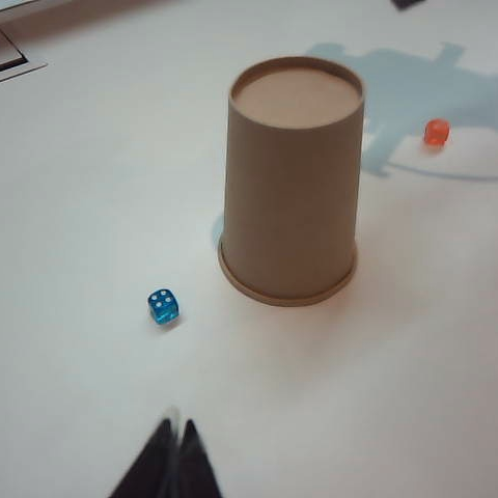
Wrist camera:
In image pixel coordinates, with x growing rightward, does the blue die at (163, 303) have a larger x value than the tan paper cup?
No.
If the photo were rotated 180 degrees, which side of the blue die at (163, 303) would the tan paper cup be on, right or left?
Left.
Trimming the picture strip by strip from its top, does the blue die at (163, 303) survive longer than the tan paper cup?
Yes.
